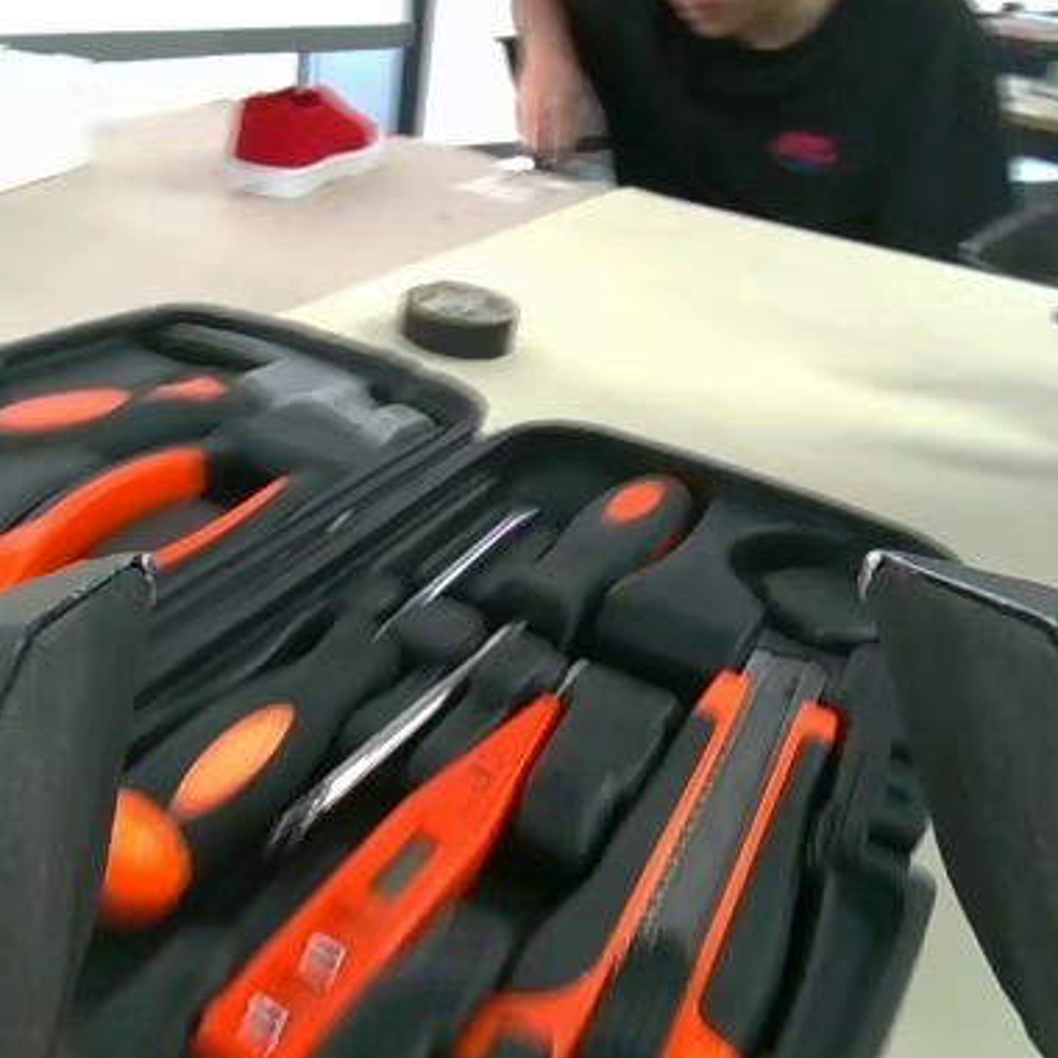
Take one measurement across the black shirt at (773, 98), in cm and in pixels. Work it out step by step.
Physical span ≈ 32.1 cm
Endpoints: (608, 116), (993, 75)
Span in pixels = √((993 − 608)² + (116 − 75)²) = 387 px
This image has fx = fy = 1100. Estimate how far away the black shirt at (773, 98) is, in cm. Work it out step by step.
Depth = focal length × physical span / span in pixels = 1100 × 32.1 / 387 = 91.2 cm
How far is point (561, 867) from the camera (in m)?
0.204
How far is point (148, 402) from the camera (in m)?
0.331
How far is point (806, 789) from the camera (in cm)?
21.9
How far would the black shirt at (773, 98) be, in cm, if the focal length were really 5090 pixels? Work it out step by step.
Depth = focal length × physical span / span in pixels = 5090 × 32.1 / 387 = 422.2 cm
